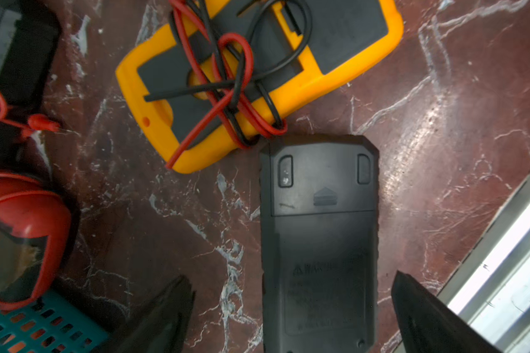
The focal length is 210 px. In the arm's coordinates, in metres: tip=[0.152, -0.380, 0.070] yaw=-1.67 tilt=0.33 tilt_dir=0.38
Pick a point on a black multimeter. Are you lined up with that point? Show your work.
Black multimeter: pixel (317, 237)
Going straight down, the gripper lands at: (296, 264)
Gap right in the picture ≈ 0.011 m
Gap up in the picture ≈ 0.013 m
Picture right, in the arm's axes = (cos(yaw), sin(yaw)) = (cos(-1.67), sin(-1.67)) = (-0.099, -0.995)
Picture up, in the arm's axes = (-sin(yaw), cos(yaw)) = (0.995, -0.099)
Move = gap right × picture right + gap up × picture up = 0.011 × (-0.099, -0.995) + 0.013 × (0.995, -0.099) = (0.012, -0.012) m
New position = tip + move = (0.152, -0.380) + (0.012, -0.012) = (0.164, -0.392) m
Length of the move = √(0.012² + (-0.012)²) = 0.017 m
Lined up (within 0.02 m)? 0.017 < 0.02, so yes
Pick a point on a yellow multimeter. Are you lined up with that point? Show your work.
Yellow multimeter: pixel (277, 48)
Going straight down, the gripper lands at: (296, 264)
Gap right in the picture ≈ -0.010 m
Gap up in the picture ≈ 0.100 m
Picture right, in the arm's axes = (cos(yaw), sin(yaw)) = (cos(-1.67), sin(-1.67)) = (-0.099, -0.995)
Picture up, in the arm's axes = (-sin(yaw), cos(yaw)) = (0.995, -0.099)
Move = gap right × picture right + gap up × picture up = -0.010 × (-0.099, -0.995) + 0.100 × (0.995, -0.099) = (0.100, 0.000) m
New position = tip + move = (0.152, -0.380) + (0.100, 0.000) = (0.252, -0.380) m
Length of the move = √(0.100² + 0.000²) = 0.100 m
Lined up (within 0.02 m)? 0.100 ≥ 0.02, so no
